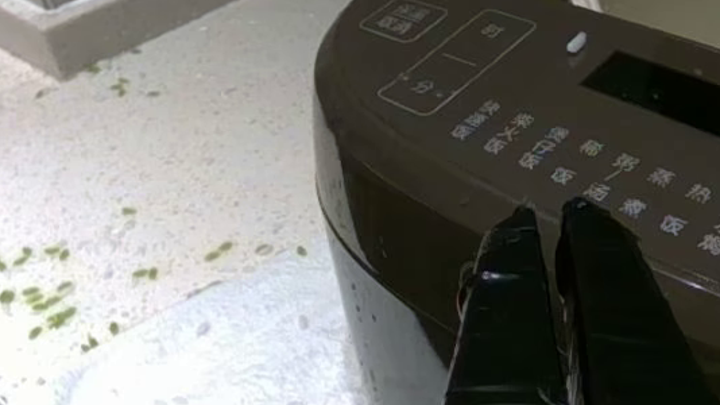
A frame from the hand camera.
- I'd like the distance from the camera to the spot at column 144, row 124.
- 59.2 centimeters, roughly.
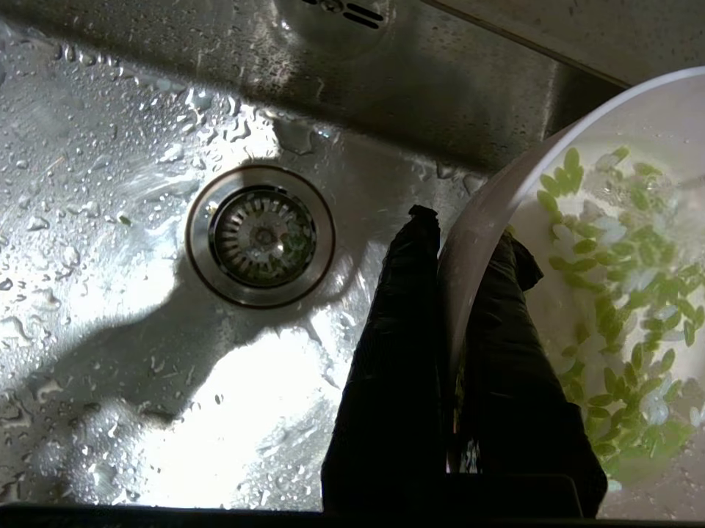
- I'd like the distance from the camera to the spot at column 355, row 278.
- 43.0 centimeters, roughly.
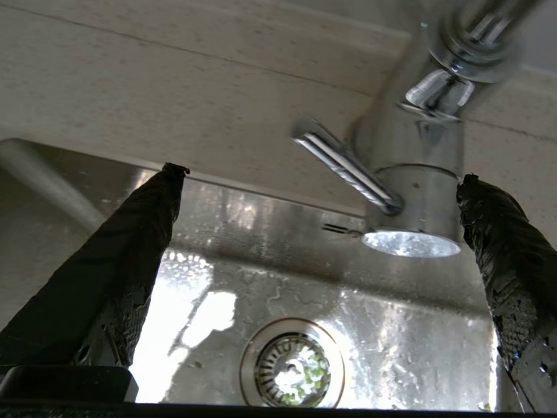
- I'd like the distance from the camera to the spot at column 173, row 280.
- 45.5 centimeters, roughly.
